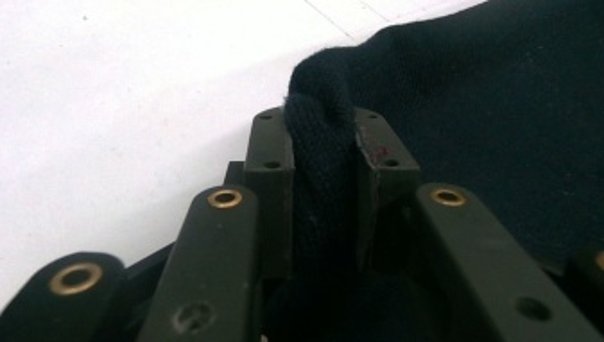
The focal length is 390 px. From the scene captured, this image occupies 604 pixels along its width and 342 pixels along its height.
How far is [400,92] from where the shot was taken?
15.9cm

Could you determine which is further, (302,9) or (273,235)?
(302,9)

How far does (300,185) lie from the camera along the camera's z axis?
0.095 m

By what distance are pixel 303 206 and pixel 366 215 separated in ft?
0.049

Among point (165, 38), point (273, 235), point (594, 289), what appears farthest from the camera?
point (165, 38)

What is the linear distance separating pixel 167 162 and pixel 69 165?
0.032m

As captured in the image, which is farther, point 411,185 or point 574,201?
point 574,201

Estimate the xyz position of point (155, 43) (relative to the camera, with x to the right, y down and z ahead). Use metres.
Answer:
(-0.067, -0.058, 0.174)

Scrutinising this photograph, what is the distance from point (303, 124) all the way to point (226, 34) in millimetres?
105

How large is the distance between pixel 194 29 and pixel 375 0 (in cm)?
10.6

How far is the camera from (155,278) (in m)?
0.072

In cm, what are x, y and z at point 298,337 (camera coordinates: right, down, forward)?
(-0.1, 4.0, 9.4)

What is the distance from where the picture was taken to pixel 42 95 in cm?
14.6

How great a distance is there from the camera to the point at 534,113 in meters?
0.167

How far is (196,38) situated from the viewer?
0.180 meters

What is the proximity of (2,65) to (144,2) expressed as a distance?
0.072 metres

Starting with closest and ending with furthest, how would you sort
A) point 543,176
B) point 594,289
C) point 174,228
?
point 594,289, point 174,228, point 543,176

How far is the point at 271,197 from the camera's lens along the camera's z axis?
8.4cm

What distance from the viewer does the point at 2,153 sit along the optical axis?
128 millimetres

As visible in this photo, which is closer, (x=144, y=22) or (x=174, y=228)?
(x=174, y=228)

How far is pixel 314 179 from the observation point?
95 mm

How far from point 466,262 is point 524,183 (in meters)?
0.094

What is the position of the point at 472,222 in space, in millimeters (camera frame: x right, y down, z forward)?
(31, 9, 71)
